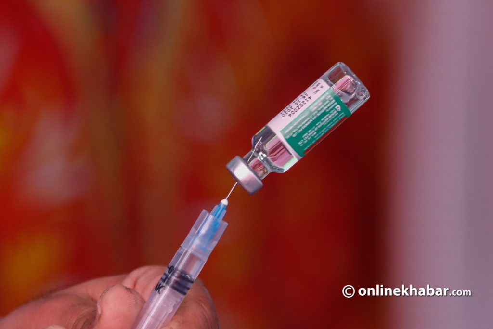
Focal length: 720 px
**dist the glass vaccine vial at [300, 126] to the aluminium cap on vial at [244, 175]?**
23 mm

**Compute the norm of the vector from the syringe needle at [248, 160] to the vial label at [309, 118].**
29 mm

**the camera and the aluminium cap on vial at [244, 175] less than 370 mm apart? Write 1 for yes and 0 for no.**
1

